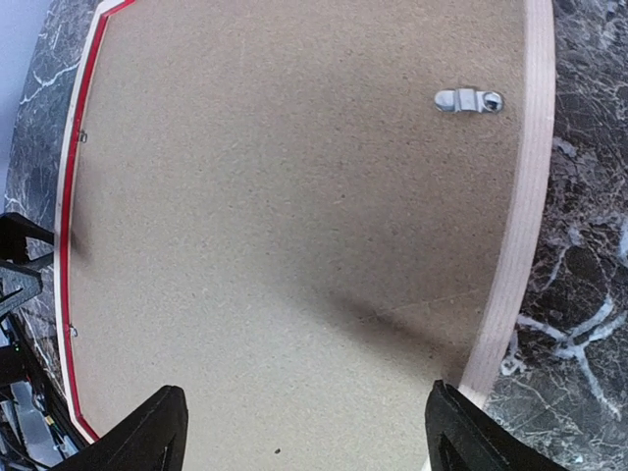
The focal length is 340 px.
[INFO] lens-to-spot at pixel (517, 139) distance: 9.9 cm
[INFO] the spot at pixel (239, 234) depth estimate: 15.2 cm
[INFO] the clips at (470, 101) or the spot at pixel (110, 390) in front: the clips at (470, 101)
